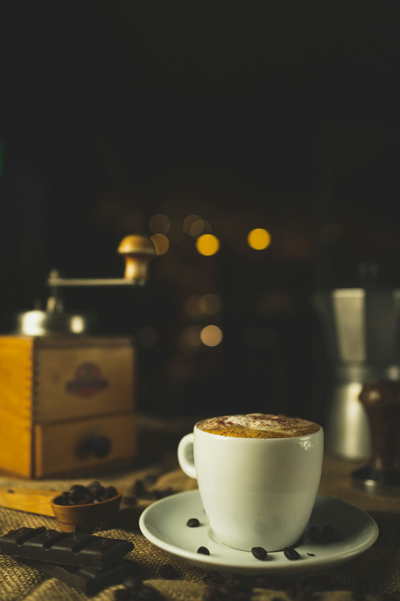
Q1. With the gripper opened to 160 mm, will the white ceramic mug at <254, 485> fit between the fingers? Return JSON.
A1. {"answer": true}

Q2. distance camera the grinder crank handle at <133, 267>
Report lengths in millimeters. Return JSON.
A2. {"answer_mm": 687}

Q3. How much length does the wooden bowl at <87, 514> have in millimeters? Return JSON.
A3. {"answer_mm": 46}

Q4. How far does the white ceramic mug at <254, 485> sit from the dark chocolate bar at <86, 574> in millimeters? Return JSON.
A4. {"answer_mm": 116}

Q5. Determine the length of the milk foam on coffee at <258, 426>. Report lengths in millimeters. Return JSON.
A5. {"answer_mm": 80}

